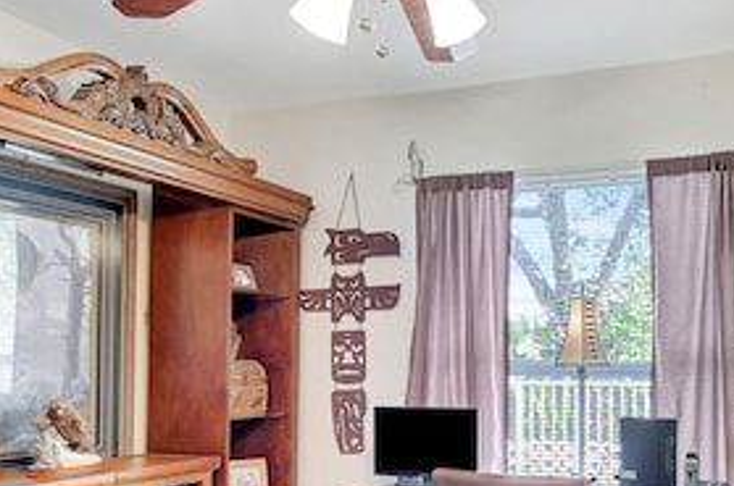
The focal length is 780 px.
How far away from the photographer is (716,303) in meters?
2.78

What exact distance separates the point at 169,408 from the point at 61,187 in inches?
37.7

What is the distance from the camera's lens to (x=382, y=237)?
3644 mm

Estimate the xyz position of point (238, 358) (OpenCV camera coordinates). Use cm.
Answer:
(-57, 56, 382)

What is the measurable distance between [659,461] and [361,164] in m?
1.94

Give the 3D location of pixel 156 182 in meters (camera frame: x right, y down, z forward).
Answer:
(-0.73, -0.20, 3.15)

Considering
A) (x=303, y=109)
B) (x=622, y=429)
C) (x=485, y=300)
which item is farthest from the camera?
(x=303, y=109)

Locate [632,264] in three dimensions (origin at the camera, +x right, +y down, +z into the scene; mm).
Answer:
(1104, 80, 3091)

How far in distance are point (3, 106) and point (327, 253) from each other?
59.2 inches

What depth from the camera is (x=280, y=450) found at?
363 cm

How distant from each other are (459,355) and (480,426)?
1.04ft

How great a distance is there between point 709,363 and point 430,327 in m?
1.20

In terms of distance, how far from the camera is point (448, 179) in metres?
3.46

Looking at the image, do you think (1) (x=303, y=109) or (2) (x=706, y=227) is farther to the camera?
(1) (x=303, y=109)

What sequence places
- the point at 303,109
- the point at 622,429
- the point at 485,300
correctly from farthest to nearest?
the point at 303,109 → the point at 485,300 → the point at 622,429

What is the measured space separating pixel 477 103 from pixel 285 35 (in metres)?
0.85

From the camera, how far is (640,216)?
122 inches

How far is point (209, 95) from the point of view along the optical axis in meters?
4.05

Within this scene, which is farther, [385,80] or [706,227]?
[385,80]

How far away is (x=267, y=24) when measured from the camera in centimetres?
311

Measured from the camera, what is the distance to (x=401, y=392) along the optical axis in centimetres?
351

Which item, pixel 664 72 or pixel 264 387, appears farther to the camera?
pixel 264 387

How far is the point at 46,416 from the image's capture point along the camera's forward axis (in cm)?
313
